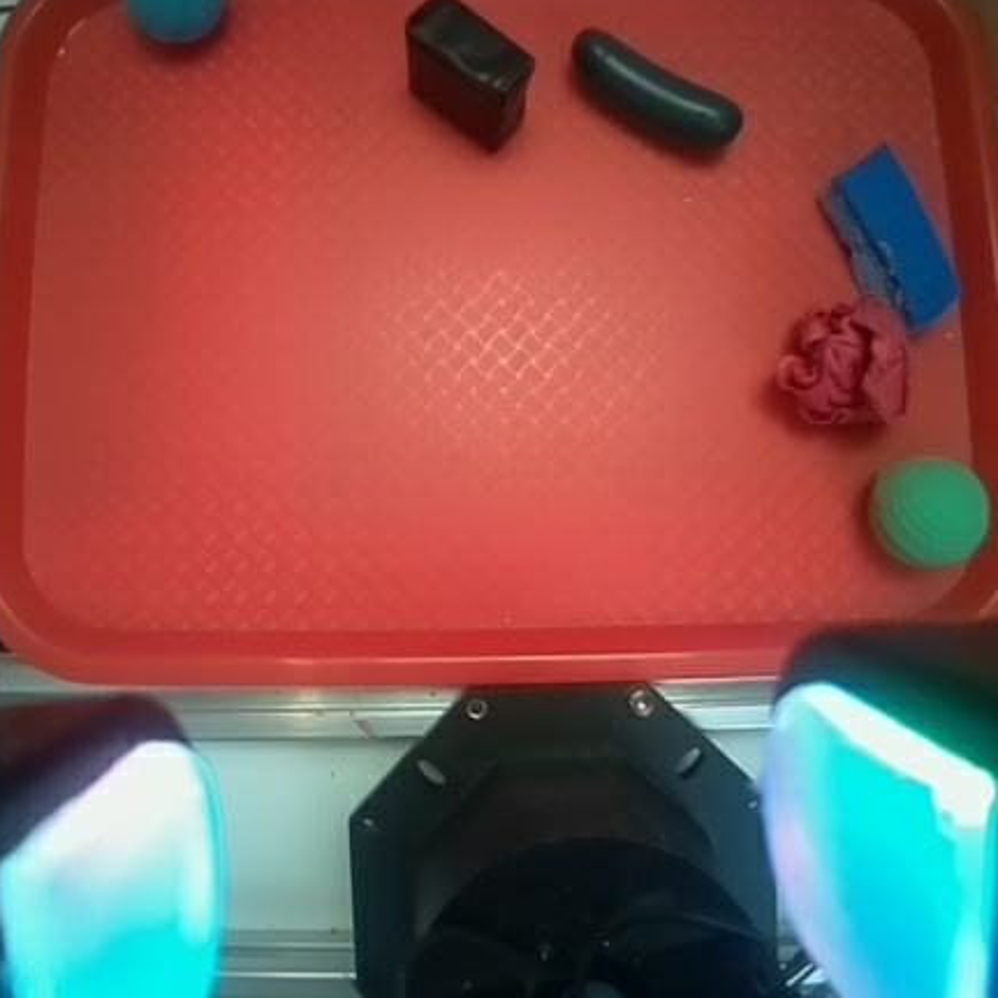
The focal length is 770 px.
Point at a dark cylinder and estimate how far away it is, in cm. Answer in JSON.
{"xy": [658, 93], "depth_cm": 29.9}
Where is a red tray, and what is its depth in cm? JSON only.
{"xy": [487, 577], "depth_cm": 29.6}
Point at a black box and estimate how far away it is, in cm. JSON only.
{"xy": [468, 68], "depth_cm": 27.5}
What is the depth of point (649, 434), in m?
0.303
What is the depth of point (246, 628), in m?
0.294
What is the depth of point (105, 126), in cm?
30.8
